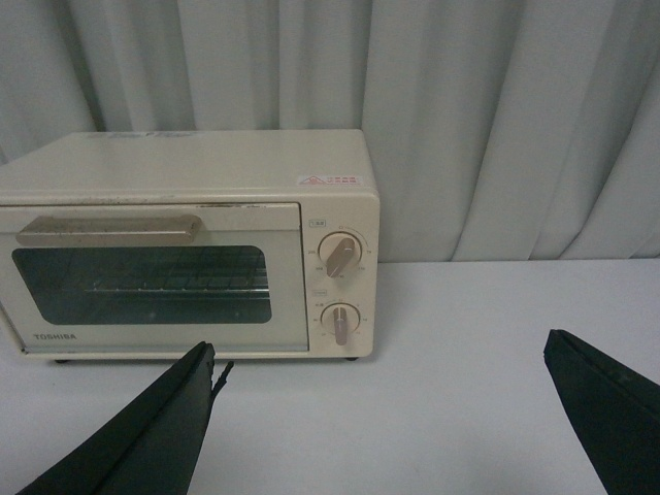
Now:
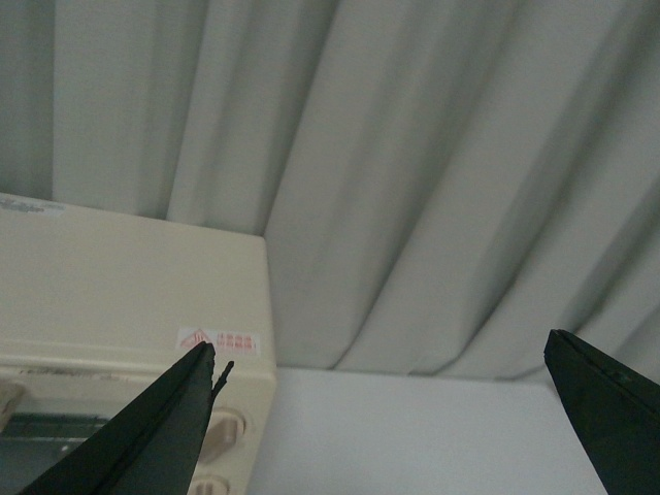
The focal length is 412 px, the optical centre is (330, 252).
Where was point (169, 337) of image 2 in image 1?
[291, 183]
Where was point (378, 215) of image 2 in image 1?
[464, 85]
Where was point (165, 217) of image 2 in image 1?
[278, 126]
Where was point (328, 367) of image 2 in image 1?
[445, 259]
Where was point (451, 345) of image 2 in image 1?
[570, 218]
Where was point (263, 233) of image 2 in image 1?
[360, 127]
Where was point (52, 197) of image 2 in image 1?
[195, 128]
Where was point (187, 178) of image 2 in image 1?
[289, 87]
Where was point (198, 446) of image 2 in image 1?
on the gripper
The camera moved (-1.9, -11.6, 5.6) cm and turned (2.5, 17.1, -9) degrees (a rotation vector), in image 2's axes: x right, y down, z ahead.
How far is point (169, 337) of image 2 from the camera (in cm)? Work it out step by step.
Match in image 1: (291, 183)
Lens distortion: small
Corrected for the turn = (291, 183) rotated by (-2.5, -17.1, 9) degrees = (172, 181)
Shift in y = 181 - 337 = -156 px
Pixels from centre = 181 - 252 = -71 px
Depth = (focal length * move down - pixels from centre * move ahead) / shift = (412 * (-11.6) - (-71) * 5.6) / (-156) = (-4779.2 - (-397.6)) / (-156) = -4381.6 / (-156) = 28.1 cm
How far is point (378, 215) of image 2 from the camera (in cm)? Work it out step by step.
Match in image 1: (464, 85)
Lens distortion: small
Corrected for the turn = (464, 85) rotated by (-2.5, -17.1, 9) degrees = (357, 126)
Shift in y = 126 - 215 = -89 px
Pixels from centre = 126 - 252 = -126 px
Depth = (focal length * move down - pixels from centre * move ahead) / shift = (412 * (-11.6) - (-126) * 5.6) / (-89) = (-4779.2 - (-705.6)) / (-89) = -4073.6 / (-89) = 45.8 cm
